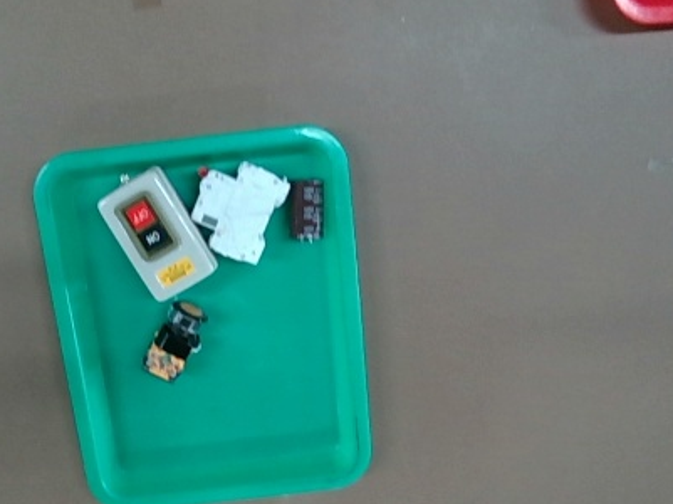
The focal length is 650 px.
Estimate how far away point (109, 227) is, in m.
0.522
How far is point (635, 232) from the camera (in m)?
0.590
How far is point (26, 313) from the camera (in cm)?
59.0
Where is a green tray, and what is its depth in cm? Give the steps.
Location: (234, 442)
Edge pixels: (186, 137), (228, 500)
Size in the image = √((228 − 186)² + (500 − 137)²) = 365 px
Physical size ≈ 33.1 cm
Depth = focal length × physical size ÷ size in the image = 650 × 33.1 ÷ 365 = 58.9 cm
